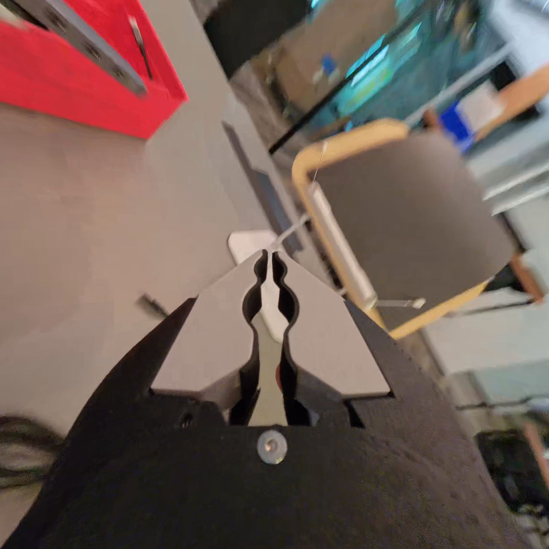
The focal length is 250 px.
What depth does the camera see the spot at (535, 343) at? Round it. About 356 cm
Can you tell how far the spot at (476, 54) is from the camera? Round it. About 361 cm
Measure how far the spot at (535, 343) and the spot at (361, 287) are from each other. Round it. About 489 cm
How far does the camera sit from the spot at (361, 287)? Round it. About 36 cm
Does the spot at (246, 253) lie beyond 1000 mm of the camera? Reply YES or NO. NO
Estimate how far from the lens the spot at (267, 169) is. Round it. About 73 cm
